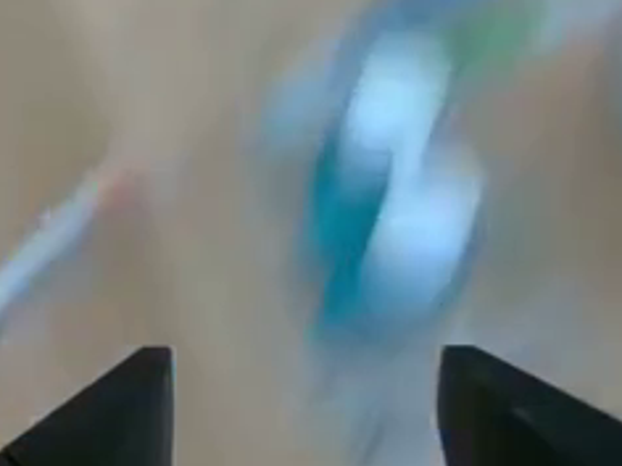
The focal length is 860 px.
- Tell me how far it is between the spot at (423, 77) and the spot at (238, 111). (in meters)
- roughly 0.119m
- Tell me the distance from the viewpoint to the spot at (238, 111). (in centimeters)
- I'd estimate 32.1cm.
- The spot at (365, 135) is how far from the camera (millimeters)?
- Estimated at 211mm.
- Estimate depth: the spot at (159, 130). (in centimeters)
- That's 31.5cm.
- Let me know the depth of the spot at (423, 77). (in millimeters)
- It's about 217mm away.
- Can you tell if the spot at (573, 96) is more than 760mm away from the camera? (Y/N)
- N
